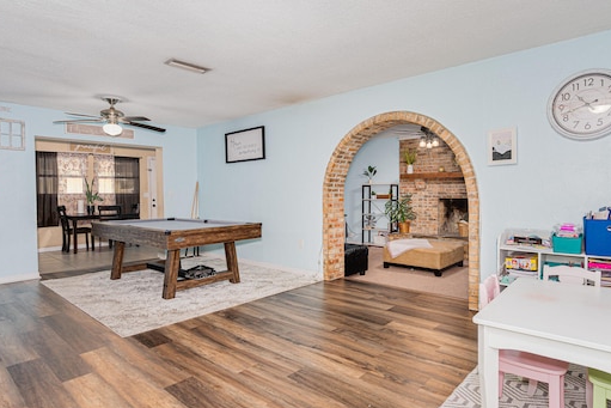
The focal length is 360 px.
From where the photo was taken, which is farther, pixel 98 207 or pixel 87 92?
pixel 98 207

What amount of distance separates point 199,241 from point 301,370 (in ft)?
7.06

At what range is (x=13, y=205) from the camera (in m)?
5.23

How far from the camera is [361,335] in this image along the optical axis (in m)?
3.00

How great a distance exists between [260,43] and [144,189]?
7.23m

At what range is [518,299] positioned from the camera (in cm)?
182

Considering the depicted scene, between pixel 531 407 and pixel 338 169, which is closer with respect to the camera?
pixel 531 407

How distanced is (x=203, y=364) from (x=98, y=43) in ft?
8.94

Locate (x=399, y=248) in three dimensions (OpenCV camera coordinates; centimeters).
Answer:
(146, 68, 543)

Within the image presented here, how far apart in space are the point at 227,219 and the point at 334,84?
3.37 meters

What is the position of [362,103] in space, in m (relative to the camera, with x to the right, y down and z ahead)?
(0.72, -1.25, 4.45)

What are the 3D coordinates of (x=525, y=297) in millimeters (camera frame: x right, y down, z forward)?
(1190, 504, 1863)

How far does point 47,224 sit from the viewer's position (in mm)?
8185

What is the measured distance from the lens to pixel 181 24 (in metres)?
2.78

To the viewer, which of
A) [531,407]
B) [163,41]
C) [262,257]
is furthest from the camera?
[262,257]

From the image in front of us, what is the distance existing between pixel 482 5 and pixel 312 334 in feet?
9.19

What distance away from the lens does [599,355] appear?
128cm

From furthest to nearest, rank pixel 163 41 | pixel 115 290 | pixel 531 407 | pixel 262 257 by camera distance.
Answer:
pixel 262 257
pixel 115 290
pixel 163 41
pixel 531 407

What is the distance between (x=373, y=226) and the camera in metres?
8.32

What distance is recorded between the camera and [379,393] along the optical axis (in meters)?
2.14

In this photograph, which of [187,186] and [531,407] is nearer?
[531,407]

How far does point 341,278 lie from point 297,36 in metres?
3.21

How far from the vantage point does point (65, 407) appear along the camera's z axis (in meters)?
2.12
